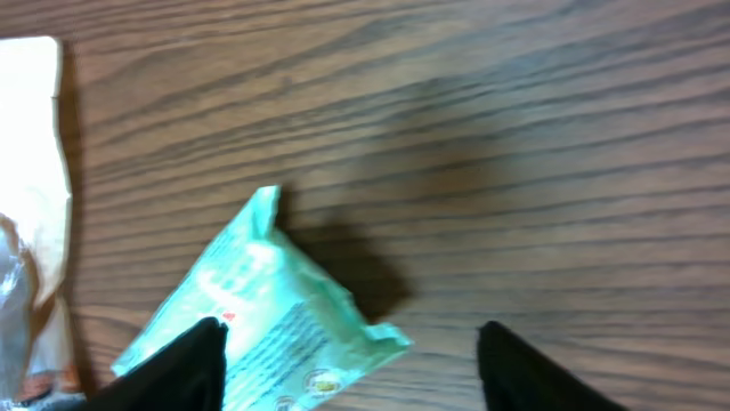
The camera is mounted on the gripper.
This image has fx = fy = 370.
**Question:** Would the gripper be moving away from the snack bag at (39, 386) if it traveled left? True or false?
**Answer:** false

**Question:** what side of the gripper is the green packet at (305, 347) on, horizontally speaking, in this image?
**Answer:** left

